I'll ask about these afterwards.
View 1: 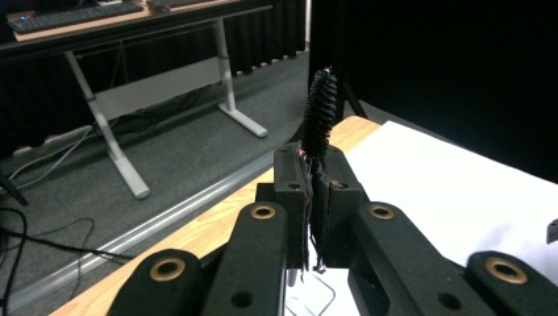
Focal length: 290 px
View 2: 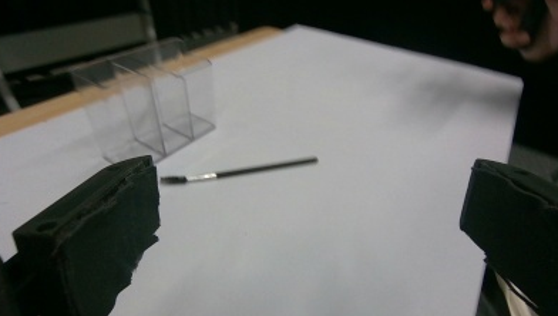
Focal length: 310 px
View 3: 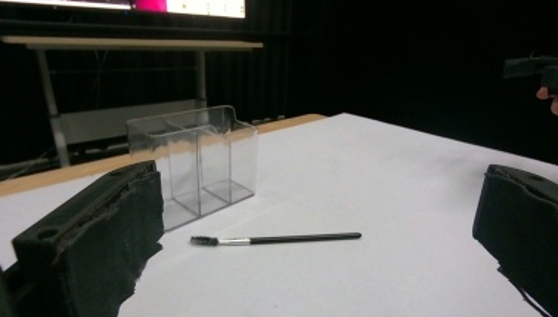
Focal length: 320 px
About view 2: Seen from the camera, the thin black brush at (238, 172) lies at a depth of 0.33 m.
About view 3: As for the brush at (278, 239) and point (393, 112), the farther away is point (393, 112).
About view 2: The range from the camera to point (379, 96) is 0.49 m.
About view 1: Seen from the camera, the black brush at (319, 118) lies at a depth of 0.09 m.
